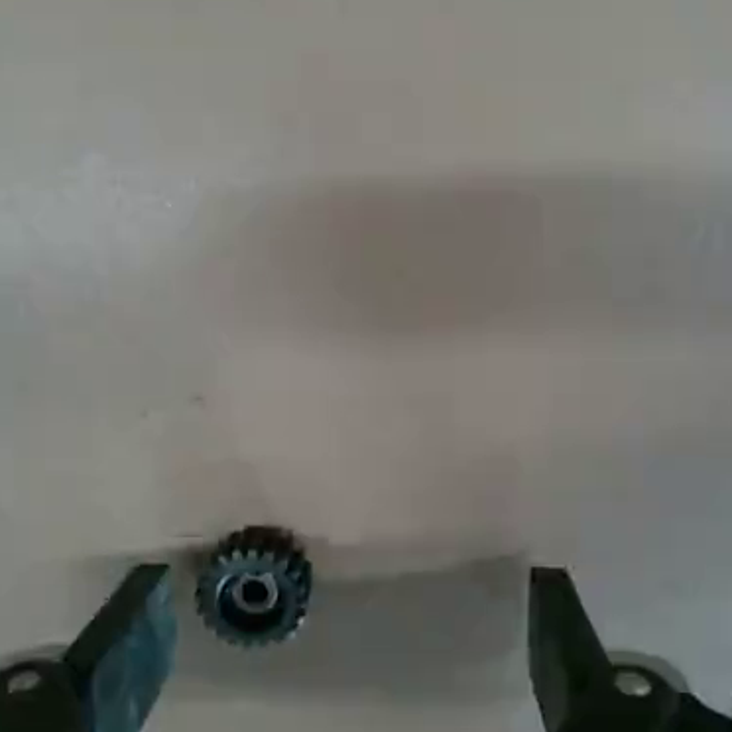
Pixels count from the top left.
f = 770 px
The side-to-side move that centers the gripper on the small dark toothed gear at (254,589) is 0.02 meters left.
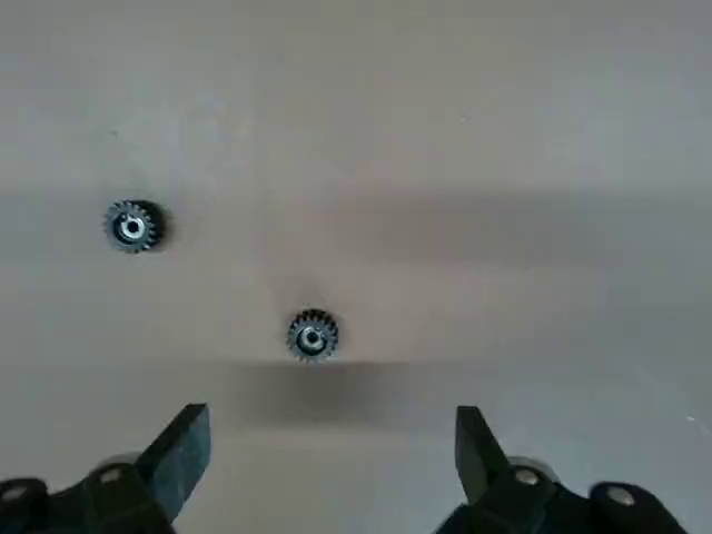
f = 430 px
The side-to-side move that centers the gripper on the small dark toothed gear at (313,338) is 0.01 meters left.
